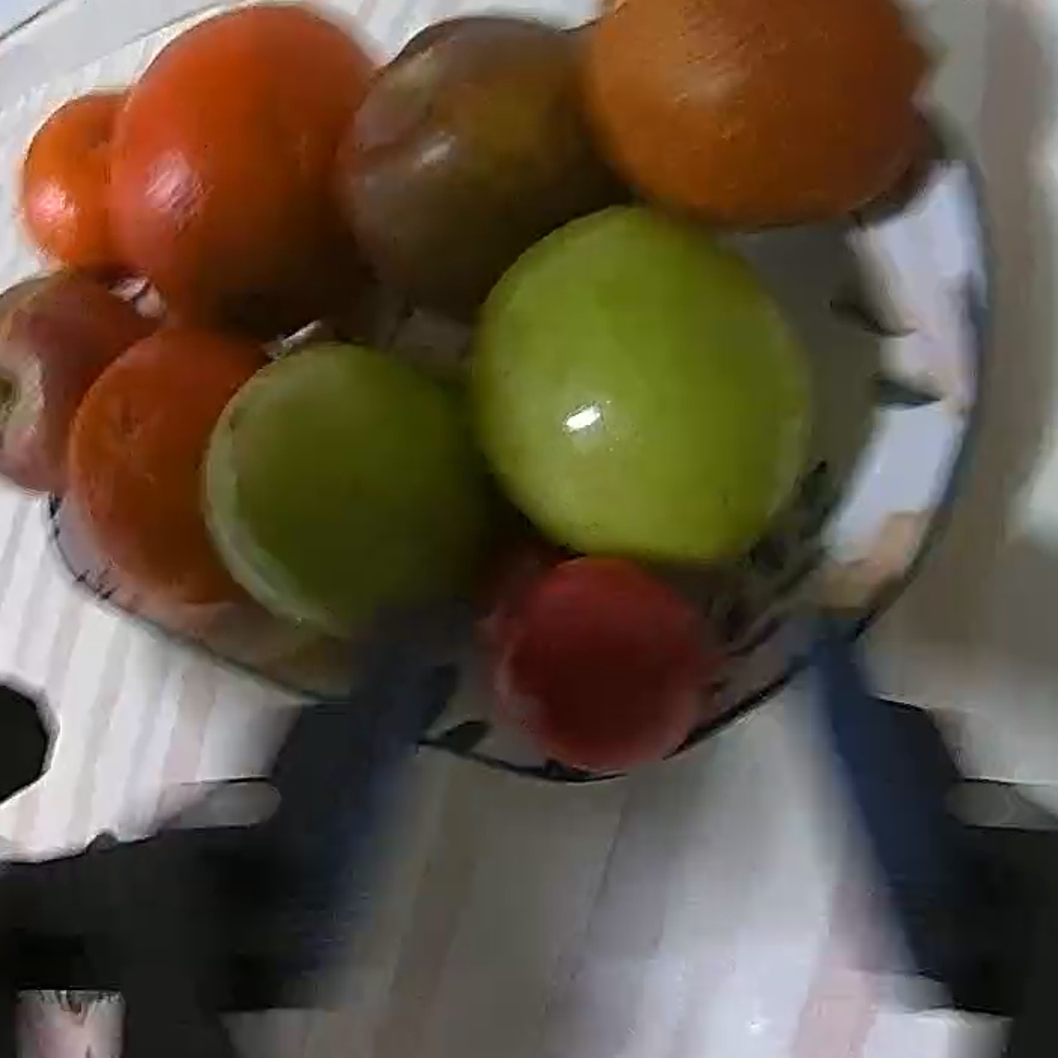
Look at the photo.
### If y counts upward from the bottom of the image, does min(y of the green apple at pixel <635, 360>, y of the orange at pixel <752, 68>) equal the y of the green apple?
Yes

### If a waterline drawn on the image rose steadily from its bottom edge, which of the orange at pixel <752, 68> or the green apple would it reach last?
The orange

